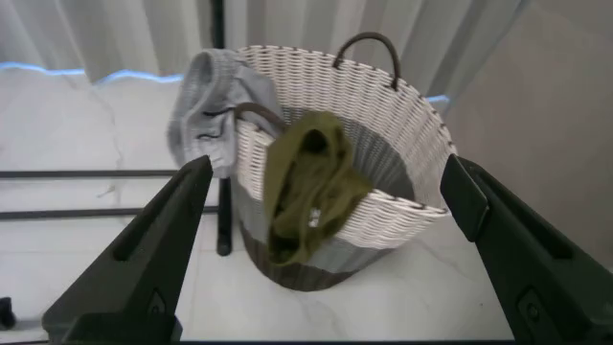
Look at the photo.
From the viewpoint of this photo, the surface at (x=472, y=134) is 1167 millimetres away.
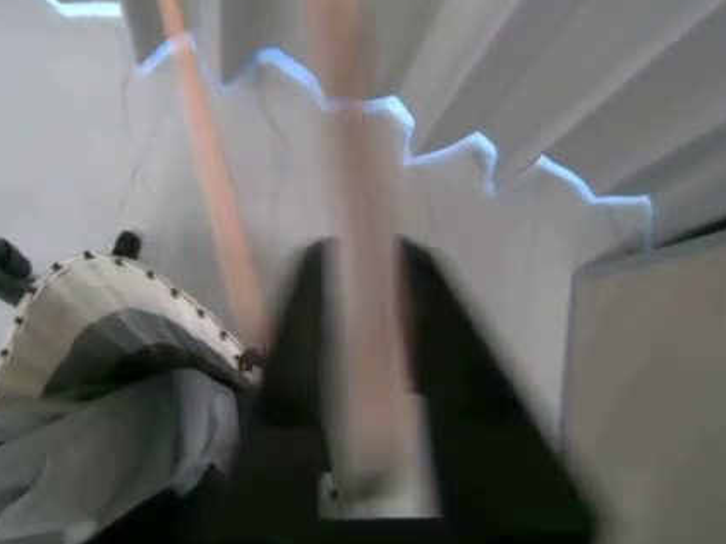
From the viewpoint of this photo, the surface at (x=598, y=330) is 1108 millimetres away.
